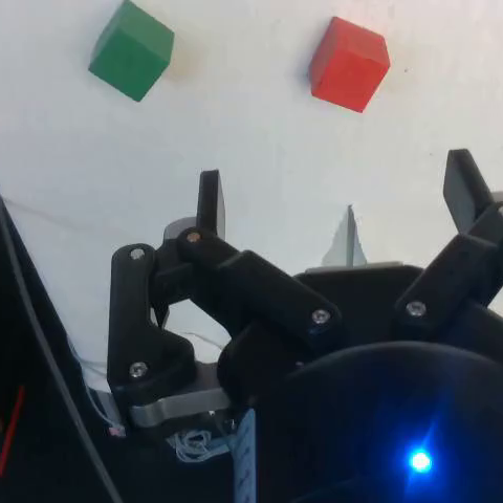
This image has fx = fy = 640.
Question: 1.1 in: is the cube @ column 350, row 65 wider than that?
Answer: yes

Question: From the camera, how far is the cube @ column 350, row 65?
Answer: I'd say 0.521 m.

